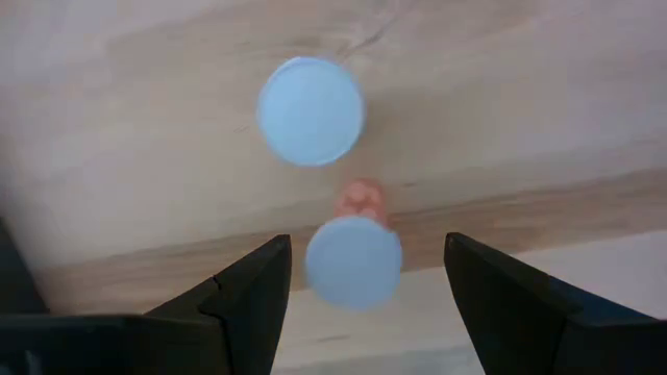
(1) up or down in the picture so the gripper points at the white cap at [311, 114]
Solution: up
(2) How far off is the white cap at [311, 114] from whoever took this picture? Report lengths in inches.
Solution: 3.1 inches
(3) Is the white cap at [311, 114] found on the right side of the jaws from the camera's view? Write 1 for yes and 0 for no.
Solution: 0
